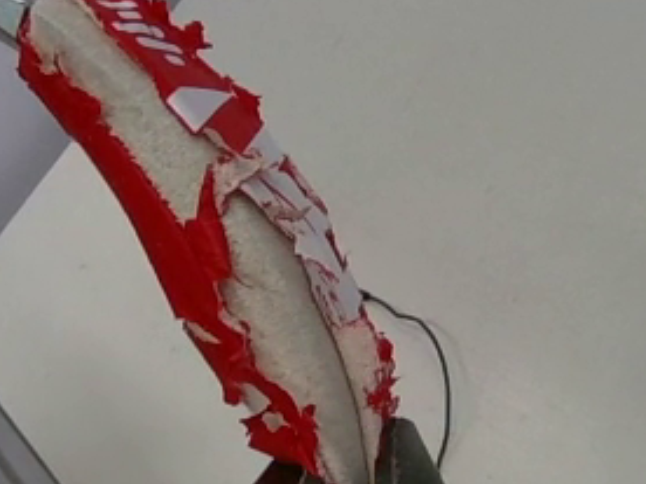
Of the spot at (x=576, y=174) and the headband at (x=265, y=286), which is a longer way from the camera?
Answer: spot at (x=576, y=174)
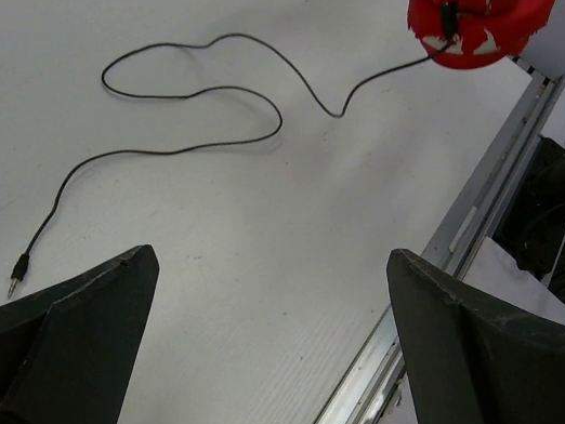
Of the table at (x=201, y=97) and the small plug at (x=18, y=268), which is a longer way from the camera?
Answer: table
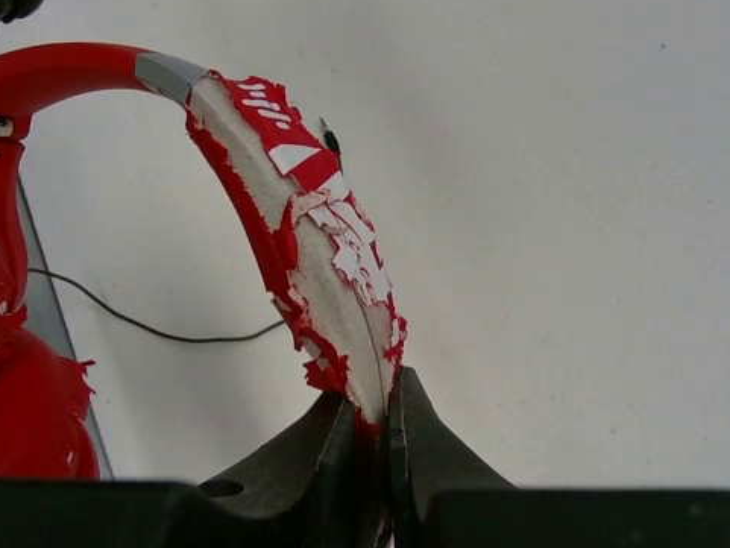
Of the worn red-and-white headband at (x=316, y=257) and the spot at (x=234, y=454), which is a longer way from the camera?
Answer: spot at (x=234, y=454)
